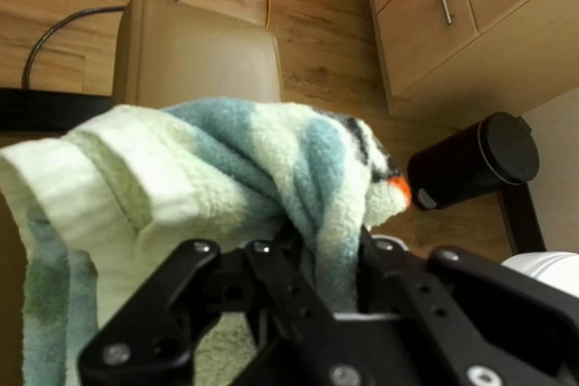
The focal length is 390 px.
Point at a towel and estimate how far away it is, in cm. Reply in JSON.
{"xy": [201, 169], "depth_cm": 14.7}
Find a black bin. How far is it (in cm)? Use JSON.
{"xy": [484, 160], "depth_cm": 105.3}
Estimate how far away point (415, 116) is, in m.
1.338
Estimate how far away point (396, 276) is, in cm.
10.7
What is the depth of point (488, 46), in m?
1.012
